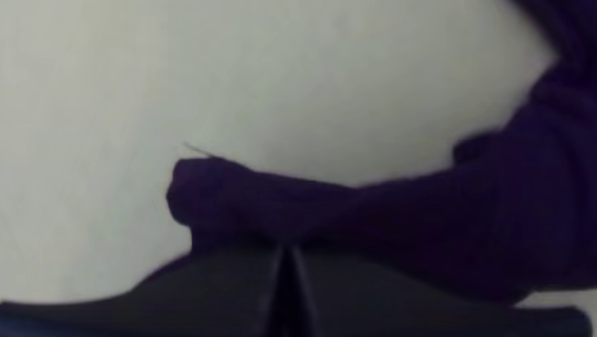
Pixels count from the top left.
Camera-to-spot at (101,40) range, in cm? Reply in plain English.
That's 23.9 centimetres.
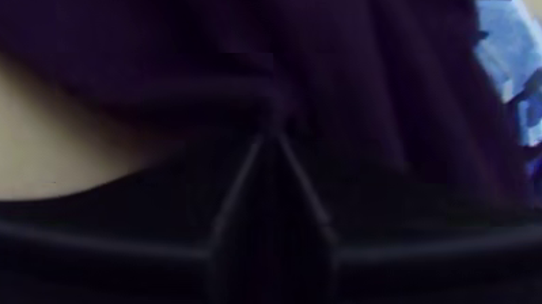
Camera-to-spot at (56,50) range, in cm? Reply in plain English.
That's 13.3 centimetres.
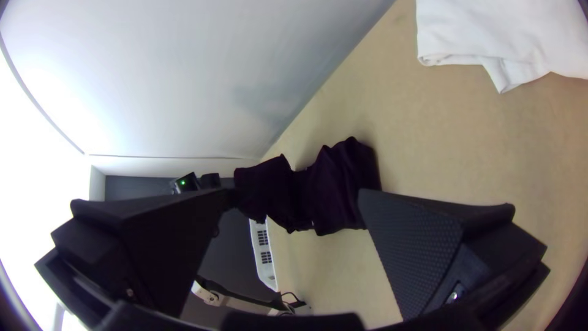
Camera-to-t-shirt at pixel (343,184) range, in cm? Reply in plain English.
That's 41.6 centimetres.
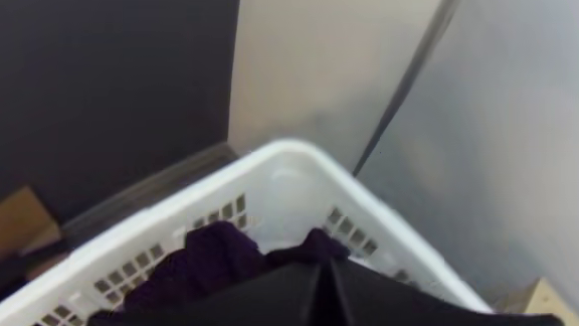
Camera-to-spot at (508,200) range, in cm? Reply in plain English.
That's 52.1 centimetres.
